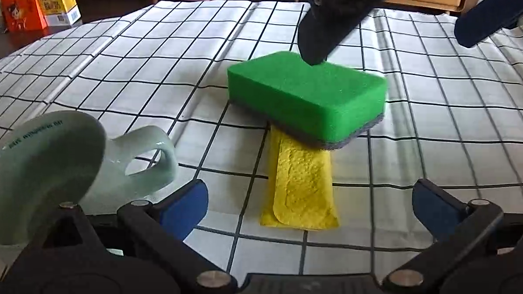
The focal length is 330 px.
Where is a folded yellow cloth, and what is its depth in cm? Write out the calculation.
Pixel: (303, 189)
Edge pixels: (268, 176), (332, 184)
Size in the image = sqrt((332 - 268)^2 + (184 - 176)^2) = 64 px
True size: about 3.6 cm
Distance from the camera = focal length * true size / size in the image = 330 * 3.6 / 64 = 18.6 cm
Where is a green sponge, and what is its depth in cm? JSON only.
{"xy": [310, 97], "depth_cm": 19.3}
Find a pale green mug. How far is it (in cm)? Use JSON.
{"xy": [51, 167], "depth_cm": 13.7}
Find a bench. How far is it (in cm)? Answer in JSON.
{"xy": [467, 119], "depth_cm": 24.9}
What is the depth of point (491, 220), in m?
0.08
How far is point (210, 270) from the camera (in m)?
0.06
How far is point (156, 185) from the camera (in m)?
0.15
